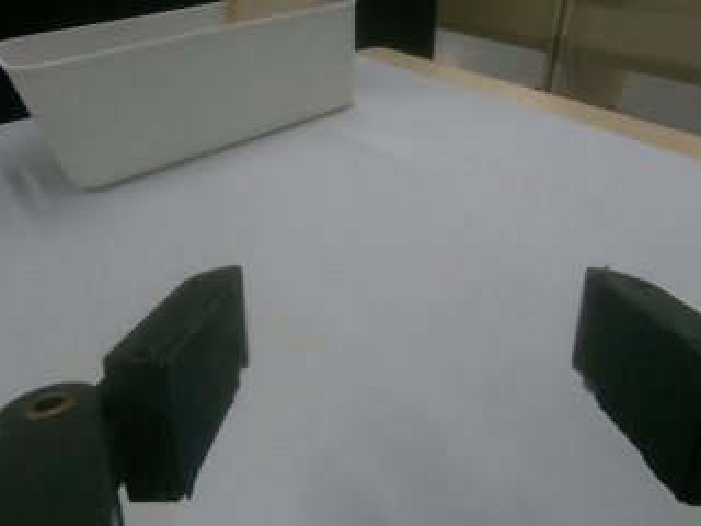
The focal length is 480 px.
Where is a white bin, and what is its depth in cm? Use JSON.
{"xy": [150, 88], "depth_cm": 34.1}
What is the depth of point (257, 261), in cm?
28.4
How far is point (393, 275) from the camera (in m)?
0.270
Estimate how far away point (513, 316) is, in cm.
23.9
